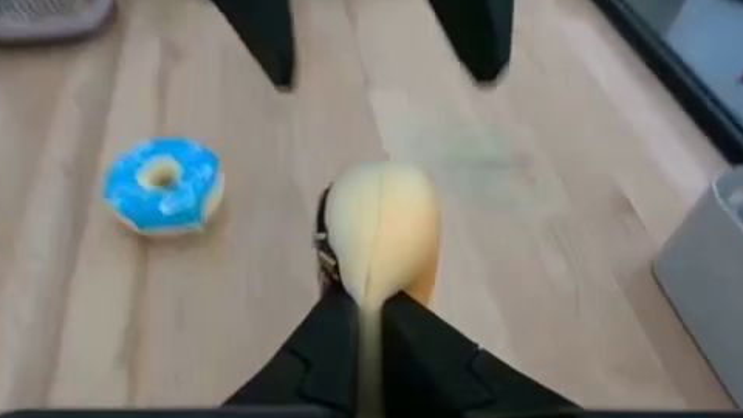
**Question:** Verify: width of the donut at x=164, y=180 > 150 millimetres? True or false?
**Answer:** False.

